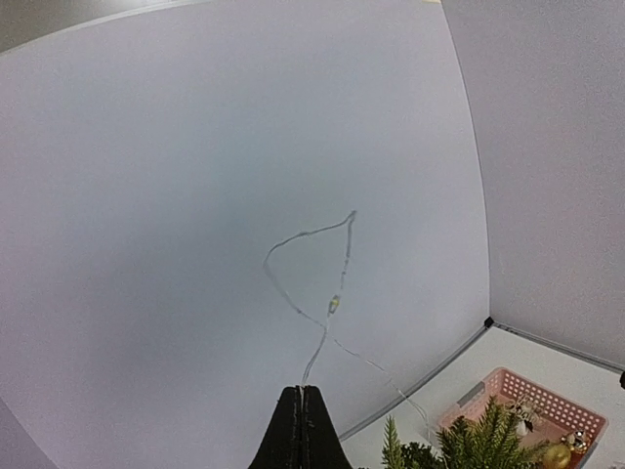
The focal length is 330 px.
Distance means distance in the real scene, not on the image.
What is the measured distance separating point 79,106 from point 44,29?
19.4 cm

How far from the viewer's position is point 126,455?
1.497ft

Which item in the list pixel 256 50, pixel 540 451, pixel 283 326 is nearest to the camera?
pixel 540 451

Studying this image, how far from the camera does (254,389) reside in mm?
561

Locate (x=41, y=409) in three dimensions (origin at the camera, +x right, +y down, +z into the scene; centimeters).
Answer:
(-44.3, 30.5, 38.0)

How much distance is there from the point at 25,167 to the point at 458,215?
2.864 ft

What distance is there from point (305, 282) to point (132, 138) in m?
0.370

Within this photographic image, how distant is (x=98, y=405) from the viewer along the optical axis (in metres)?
0.431

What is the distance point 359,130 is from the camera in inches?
23.34

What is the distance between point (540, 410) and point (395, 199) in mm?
555

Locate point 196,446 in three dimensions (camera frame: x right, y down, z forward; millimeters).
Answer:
(-204, 414, 520)

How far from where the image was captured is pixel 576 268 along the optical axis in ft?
1.997

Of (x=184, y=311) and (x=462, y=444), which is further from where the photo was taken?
(x=184, y=311)

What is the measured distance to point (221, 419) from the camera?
53.7 cm

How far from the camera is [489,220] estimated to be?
811mm

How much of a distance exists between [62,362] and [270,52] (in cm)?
60.6

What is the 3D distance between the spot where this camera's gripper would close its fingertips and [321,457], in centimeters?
3.5

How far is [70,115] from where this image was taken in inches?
14.70

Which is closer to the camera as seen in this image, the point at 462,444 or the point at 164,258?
the point at 462,444

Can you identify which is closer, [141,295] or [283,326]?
[141,295]

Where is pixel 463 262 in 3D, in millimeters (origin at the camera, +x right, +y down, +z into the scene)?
(412, 86, 790)

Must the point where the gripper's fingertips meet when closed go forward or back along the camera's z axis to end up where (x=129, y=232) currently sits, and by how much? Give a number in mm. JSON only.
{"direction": "forward", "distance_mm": 345}

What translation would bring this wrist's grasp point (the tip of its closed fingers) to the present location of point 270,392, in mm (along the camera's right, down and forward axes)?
(-62, 256, 484)

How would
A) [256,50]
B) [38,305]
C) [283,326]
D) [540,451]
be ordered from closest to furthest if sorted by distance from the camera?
[540,451], [38,305], [256,50], [283,326]

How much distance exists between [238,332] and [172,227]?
0.681 ft

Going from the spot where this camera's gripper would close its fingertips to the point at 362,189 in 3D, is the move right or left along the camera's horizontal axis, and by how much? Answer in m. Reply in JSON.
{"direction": "right", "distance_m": 0.110}

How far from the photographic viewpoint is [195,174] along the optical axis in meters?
0.472
